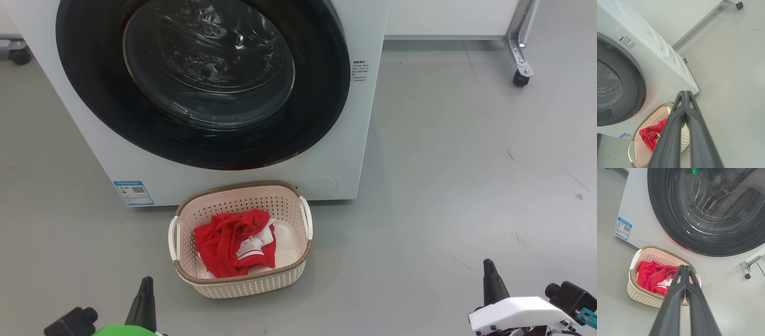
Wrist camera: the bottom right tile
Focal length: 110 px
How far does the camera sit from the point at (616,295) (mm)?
Approximately 452 mm.
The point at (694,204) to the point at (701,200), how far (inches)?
Approximately 1.2 in.
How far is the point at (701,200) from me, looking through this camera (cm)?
Approximately 44.7 cm.
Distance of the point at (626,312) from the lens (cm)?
Approximately 43.5 cm.
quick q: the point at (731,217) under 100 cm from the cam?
Yes.
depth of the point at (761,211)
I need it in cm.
Approximately 37.3 cm.
